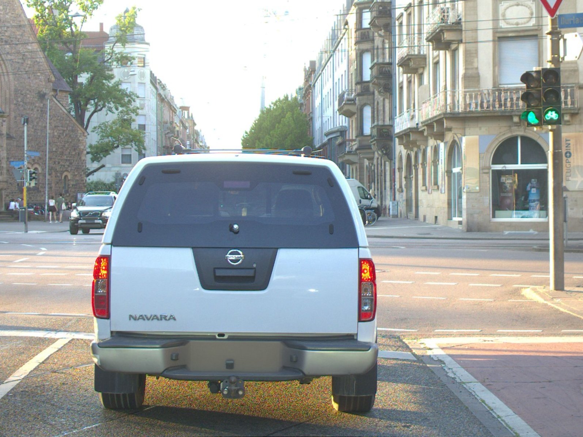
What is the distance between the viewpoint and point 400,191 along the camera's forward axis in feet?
249

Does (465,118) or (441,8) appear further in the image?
(441,8)

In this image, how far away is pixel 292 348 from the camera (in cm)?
735

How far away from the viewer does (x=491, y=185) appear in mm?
49266

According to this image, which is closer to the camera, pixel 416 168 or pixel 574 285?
pixel 574 285

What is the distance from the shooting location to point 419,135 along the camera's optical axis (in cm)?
6218

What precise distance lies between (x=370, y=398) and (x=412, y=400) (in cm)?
143

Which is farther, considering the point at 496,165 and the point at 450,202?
the point at 450,202

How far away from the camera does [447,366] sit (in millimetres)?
11006

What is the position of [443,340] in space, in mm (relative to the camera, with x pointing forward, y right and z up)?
(12712, 1544, -1236)

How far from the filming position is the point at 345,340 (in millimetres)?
7360

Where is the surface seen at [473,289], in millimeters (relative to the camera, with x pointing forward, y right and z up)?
(18880, 2754, -1062)

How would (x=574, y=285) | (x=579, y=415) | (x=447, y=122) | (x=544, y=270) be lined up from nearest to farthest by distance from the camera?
(x=579, y=415)
(x=574, y=285)
(x=544, y=270)
(x=447, y=122)

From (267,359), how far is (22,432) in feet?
5.59

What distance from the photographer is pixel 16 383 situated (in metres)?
9.59

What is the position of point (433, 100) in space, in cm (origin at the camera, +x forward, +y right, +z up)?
(5931, 673, 558)

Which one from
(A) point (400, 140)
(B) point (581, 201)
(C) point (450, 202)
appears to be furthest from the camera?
(A) point (400, 140)

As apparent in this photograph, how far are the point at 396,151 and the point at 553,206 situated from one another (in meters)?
23.6

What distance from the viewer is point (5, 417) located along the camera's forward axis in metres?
8.35

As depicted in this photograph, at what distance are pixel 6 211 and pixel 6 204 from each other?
50 centimetres

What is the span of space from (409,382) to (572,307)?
6.25m

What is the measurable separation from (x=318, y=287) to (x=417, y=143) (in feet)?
190

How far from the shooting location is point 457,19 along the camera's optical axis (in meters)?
50.1
